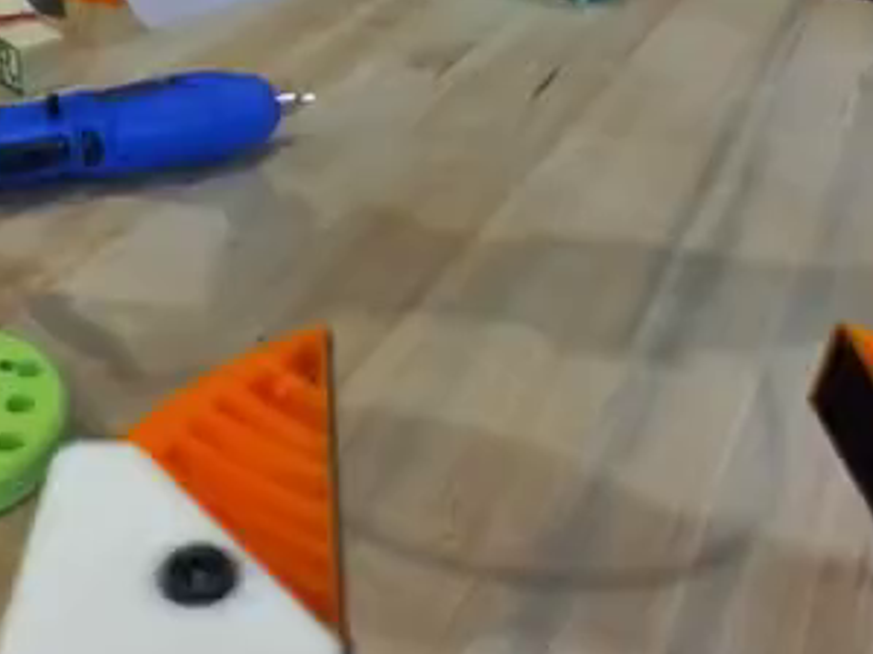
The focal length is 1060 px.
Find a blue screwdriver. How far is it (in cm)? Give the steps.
Pixel: (62, 138)
Opposite edges: (71, 91), (86, 183)
Apparent size = √((86 - 71)² + (183 - 91)²) = 93 px
Physical size ≈ 4.4 cm
Distance from the camera = focal length × physical size / apparent size = 1060 × 4.4 / 93 = 50.2 cm
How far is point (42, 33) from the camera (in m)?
0.589
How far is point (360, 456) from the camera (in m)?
0.396
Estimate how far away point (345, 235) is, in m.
0.514
